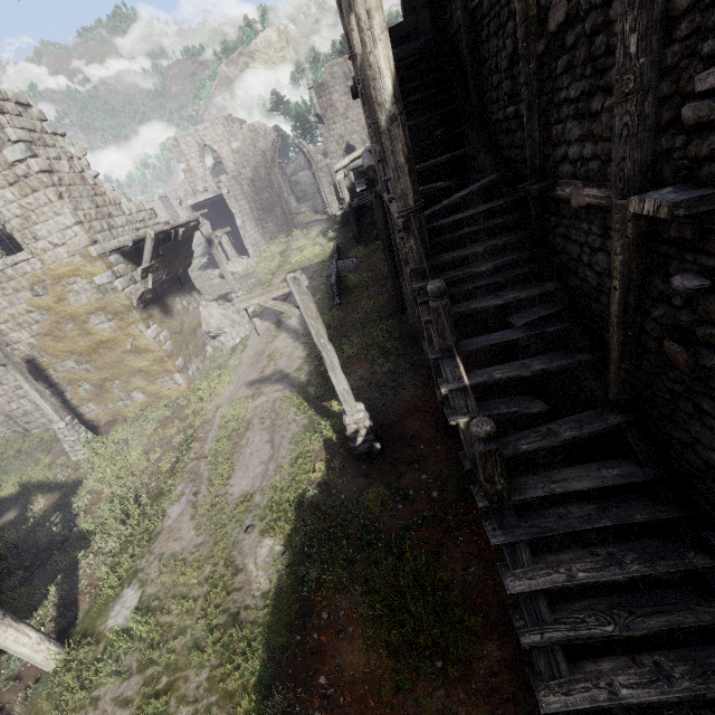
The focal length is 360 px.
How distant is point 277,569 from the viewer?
23.6 feet

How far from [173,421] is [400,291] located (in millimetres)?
10150

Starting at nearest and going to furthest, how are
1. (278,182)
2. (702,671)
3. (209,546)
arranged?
(702,671) < (209,546) < (278,182)

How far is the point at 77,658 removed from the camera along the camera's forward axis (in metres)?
6.93

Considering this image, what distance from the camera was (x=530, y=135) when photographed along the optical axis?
5457 millimetres

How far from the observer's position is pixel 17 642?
21.9 feet

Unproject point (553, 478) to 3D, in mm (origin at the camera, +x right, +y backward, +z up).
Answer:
(2614, -4766, -1616)

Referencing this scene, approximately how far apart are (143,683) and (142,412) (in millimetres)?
11147

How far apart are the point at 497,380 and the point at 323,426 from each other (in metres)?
5.94

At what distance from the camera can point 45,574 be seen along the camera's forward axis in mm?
9680

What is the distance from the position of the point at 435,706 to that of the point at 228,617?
12.8ft

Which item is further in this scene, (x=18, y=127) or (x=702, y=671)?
(x=18, y=127)

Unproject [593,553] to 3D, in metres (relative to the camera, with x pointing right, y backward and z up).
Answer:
(2.91, -4.41, -2.42)

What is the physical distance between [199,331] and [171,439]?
6.89 m

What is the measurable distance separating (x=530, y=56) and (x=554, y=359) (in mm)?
4256

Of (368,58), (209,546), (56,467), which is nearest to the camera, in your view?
(368,58)

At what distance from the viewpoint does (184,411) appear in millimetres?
14055

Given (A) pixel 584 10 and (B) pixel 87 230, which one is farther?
(B) pixel 87 230

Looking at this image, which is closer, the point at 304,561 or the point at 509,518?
the point at 509,518

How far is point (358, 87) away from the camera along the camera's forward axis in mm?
9133

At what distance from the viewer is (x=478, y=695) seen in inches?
186

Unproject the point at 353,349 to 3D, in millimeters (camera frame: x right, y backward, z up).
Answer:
(-152, -13891, 326)

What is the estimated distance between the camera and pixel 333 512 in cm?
799
